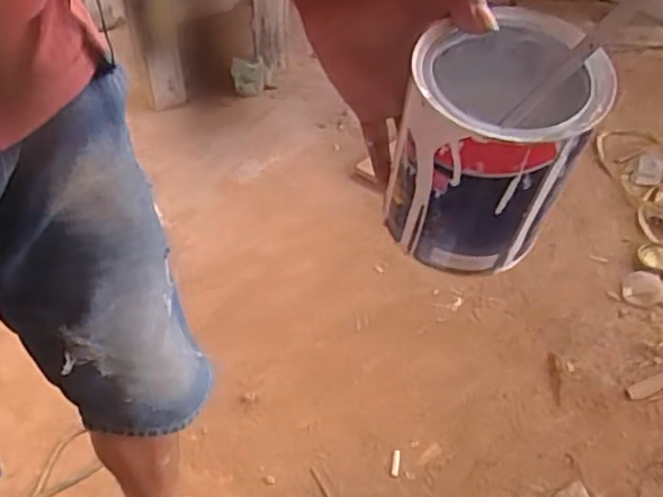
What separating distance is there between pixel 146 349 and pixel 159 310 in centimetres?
4.3

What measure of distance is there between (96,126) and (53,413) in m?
0.79

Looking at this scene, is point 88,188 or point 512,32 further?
point 88,188

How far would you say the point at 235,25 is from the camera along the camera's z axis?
2.21 metres

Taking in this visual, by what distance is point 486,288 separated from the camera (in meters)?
1.48

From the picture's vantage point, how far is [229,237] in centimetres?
163.5

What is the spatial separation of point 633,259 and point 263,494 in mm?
1069

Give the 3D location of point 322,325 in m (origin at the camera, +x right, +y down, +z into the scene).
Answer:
(-0.022, 0.172, 1.391)

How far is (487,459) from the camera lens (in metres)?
1.12

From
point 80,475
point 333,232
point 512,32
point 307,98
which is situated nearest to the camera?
point 512,32

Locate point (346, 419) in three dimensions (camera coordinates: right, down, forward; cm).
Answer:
(2.7, 32.8, 118.9)

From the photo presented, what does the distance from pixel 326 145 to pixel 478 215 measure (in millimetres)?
1597

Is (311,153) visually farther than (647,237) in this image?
Yes

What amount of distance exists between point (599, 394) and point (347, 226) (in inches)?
28.77

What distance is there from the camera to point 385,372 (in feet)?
4.22

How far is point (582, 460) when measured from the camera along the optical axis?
1.13 m

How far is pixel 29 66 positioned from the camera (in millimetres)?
508

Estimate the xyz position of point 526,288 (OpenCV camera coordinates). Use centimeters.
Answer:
(44.6, 9.8, 151.4)

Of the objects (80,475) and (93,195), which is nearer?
(93,195)

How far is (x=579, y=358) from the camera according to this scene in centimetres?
131.4

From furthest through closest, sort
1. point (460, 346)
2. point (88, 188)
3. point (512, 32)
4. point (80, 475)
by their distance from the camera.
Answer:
point (460, 346)
point (80, 475)
point (88, 188)
point (512, 32)

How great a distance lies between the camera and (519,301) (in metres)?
1.46

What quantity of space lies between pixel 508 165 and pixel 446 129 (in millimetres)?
39
